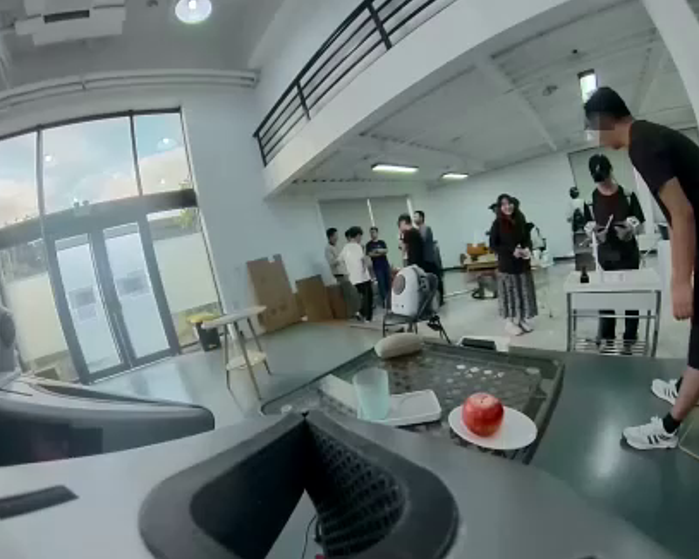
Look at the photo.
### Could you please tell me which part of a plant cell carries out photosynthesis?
Photosynthesis takes place in the chloroplasts.

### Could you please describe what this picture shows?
It shows a bright indoor space with several people standing around, seen from behind a dark gripper, with a red apple on a white plate and a pale green cup in the foreground.

### What distance is the cup at (371, 393) from the camera at in metres?
0.54 meters

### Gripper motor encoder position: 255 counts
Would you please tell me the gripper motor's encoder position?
The gripper motor's encoder position is 255 counts.

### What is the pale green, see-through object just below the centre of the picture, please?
A cup

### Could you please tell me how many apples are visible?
One apple

